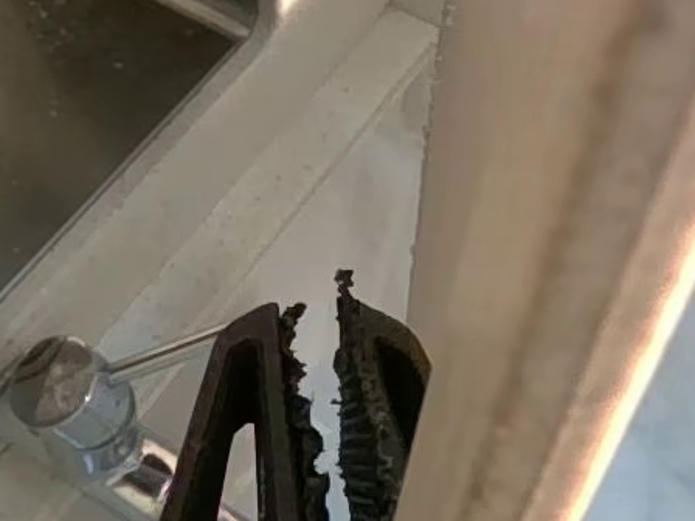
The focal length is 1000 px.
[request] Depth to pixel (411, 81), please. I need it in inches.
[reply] About 29.1 inches.
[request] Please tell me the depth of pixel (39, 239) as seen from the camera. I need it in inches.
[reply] About 19.8 inches.
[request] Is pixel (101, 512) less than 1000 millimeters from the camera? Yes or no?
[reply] Yes.
